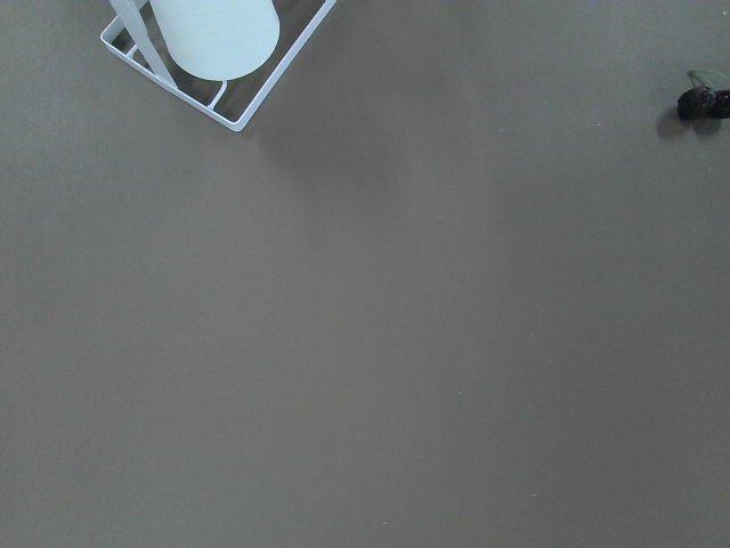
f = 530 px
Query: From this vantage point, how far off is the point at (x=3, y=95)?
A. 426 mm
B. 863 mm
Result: A
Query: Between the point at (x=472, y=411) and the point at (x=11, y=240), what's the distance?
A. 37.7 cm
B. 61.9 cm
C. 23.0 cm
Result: A
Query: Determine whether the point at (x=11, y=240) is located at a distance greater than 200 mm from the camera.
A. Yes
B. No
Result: A
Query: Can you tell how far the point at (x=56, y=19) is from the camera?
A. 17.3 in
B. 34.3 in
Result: A
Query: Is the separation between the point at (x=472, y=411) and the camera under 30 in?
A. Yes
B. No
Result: A
